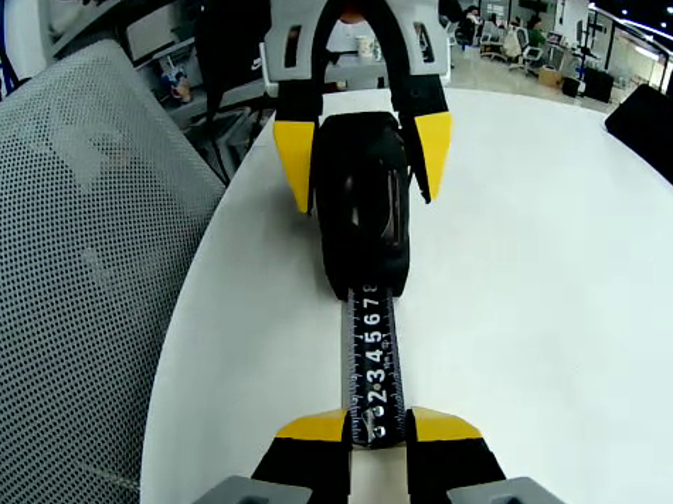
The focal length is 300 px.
Does the spot at pixel (556,305) lie farther from the camera than the spot at pixel (264,198)? True or false? false
Is the spot at pixel (558,305) nearer the camera than the spot at pixel (578,67), or is it the reverse? the spot at pixel (558,305)
Where along the depth axis is the spot at pixel (183,176), counting from the camera? 0.245 metres
How far into the scene is the spot at pixel (509,111), counting from the camera? 0.359 metres
